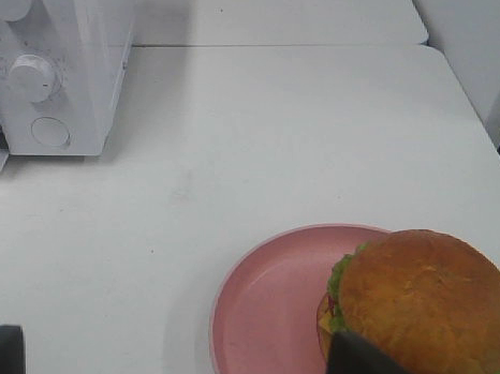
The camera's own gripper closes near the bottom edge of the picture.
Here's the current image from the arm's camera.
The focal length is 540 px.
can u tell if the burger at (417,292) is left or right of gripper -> right
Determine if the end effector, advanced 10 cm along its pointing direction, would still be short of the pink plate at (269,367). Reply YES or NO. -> YES
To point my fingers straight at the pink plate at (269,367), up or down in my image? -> down
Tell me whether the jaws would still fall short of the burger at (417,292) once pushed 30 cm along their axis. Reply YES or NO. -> NO
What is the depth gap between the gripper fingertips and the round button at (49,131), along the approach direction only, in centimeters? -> 40.1 cm
